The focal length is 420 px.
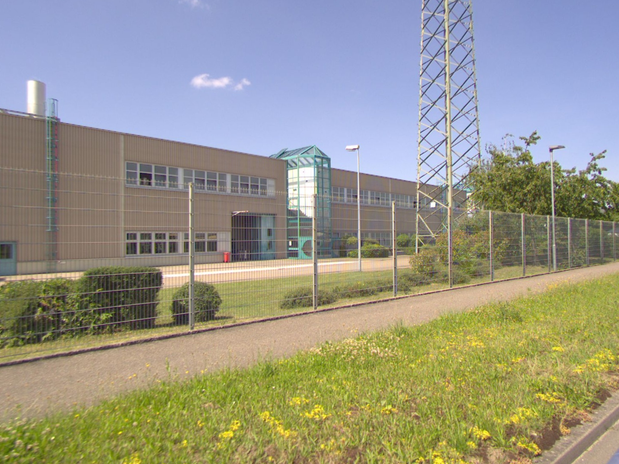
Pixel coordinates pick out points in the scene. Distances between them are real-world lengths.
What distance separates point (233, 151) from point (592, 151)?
28585mm

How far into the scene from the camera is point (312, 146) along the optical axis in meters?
45.5

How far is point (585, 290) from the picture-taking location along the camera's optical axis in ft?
32.3

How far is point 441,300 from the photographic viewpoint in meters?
9.05

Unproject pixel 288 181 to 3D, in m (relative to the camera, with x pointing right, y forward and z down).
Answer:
(-2.65, 52.05, -5.98)

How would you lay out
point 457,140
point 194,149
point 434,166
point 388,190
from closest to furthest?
point 457,140 → point 434,166 → point 194,149 → point 388,190

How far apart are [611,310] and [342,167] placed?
45.7 m

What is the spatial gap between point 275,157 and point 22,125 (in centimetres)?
2241

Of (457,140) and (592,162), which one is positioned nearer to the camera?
(592,162)

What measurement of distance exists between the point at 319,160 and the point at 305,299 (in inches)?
1508

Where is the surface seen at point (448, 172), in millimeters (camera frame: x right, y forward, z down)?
(9831, 30167, -4091)

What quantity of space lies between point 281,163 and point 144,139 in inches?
590

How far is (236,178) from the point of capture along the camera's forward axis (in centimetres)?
4027

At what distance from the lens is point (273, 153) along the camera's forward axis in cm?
5032

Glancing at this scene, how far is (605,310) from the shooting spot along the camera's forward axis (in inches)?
286

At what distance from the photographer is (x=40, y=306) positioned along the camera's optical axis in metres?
7.94

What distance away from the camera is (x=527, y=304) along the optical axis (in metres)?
7.76

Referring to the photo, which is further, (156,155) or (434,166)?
(156,155)

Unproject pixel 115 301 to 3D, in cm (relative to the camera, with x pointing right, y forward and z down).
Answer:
(-374, 810, 130)

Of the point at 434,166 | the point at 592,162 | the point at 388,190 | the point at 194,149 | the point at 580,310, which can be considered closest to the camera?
the point at 580,310

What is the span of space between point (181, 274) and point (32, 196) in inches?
446

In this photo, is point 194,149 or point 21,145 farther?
point 194,149

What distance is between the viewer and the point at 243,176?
41.3 meters
